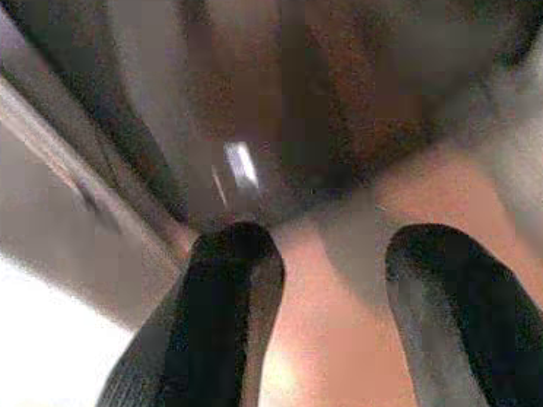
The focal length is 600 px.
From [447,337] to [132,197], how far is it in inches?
20.28

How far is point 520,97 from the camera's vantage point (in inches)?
31.93

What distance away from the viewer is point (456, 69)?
79.9 cm

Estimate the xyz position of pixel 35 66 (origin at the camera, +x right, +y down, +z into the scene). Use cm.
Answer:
(-15.9, -9.3, 40.2)

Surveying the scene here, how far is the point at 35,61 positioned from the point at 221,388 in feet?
1.27

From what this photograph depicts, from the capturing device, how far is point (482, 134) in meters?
0.81

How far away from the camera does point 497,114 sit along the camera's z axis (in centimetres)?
81.1

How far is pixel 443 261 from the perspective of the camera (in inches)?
3.15

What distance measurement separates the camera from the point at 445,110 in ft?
2.76

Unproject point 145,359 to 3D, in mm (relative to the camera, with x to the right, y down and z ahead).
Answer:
(-14, 17, 66)

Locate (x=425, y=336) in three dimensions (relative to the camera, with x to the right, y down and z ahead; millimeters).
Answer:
(22, 19, 84)

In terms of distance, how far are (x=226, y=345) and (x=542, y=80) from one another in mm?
855

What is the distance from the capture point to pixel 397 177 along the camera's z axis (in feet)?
2.71

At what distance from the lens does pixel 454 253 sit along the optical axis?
0.08 meters

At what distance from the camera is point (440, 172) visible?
80.6cm
